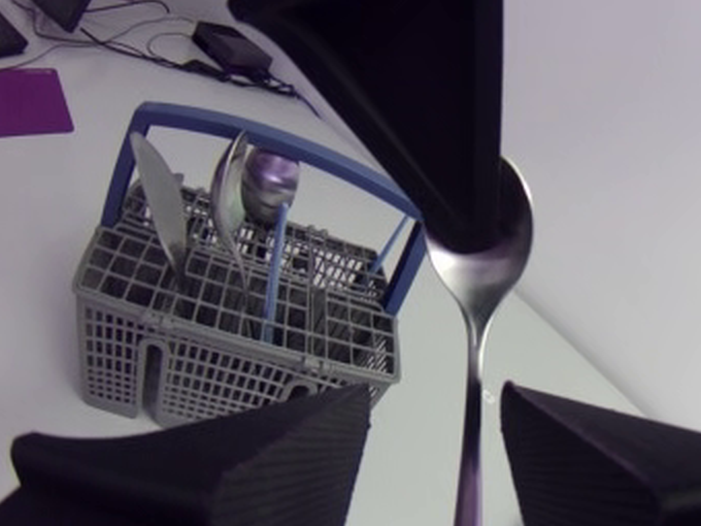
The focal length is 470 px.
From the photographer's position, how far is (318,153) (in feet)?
0.906

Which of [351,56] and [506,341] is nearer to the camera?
[351,56]

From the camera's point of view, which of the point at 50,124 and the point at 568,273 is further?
the point at 568,273

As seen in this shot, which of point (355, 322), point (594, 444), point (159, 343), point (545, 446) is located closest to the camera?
point (594, 444)

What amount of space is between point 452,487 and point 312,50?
0.401 metres

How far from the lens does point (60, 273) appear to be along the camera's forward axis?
38.9 cm

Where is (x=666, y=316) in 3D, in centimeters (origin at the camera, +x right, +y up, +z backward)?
(47.6, -8.2, -59.2)

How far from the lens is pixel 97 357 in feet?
0.914

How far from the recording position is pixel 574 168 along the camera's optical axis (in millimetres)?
667

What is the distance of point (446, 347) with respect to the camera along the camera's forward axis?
21.82 inches

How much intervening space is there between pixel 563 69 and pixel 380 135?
70.4 centimetres

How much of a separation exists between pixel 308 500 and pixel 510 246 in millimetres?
79

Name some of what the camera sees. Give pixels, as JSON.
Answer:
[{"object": "spoon", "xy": [473, 368]}]

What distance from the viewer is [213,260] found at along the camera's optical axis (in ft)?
1.028

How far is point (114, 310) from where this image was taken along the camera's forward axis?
25.0cm

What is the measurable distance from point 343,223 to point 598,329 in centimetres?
44.0

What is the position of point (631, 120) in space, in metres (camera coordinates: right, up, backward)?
(0.413, 0.221, -0.590)

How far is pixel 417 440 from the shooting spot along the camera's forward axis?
420mm
